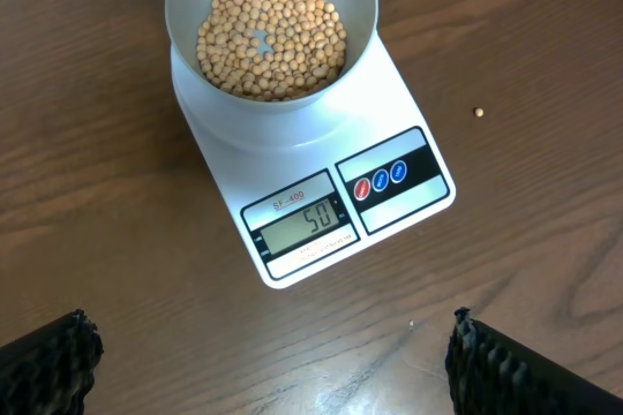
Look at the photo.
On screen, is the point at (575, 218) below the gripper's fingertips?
No.
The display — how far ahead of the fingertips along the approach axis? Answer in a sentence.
The display is 6.1 inches ahead.
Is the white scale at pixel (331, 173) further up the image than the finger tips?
Yes.
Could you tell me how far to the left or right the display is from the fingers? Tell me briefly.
0.7 inches to the right, more or less.
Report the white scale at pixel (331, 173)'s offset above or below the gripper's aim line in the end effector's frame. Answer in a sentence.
It's 0.8 inches down in the gripper's frame.
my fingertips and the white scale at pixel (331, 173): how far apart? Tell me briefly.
Around 7.0 inches to the white scale.
